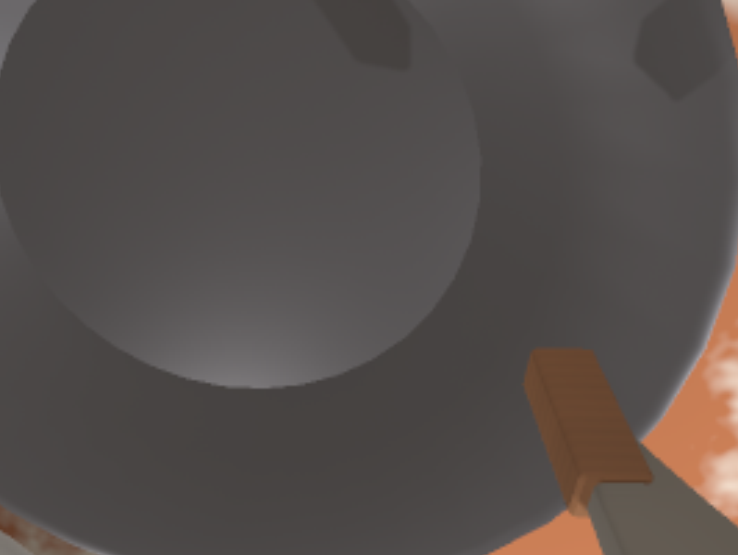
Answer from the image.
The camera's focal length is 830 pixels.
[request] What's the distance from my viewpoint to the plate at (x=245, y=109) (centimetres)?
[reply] 14.1 cm
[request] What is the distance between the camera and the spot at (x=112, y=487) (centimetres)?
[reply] 16.8 cm
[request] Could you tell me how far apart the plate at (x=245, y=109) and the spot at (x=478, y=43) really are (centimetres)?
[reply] 4.1 cm
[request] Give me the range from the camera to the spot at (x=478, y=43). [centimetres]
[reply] 13.0 cm
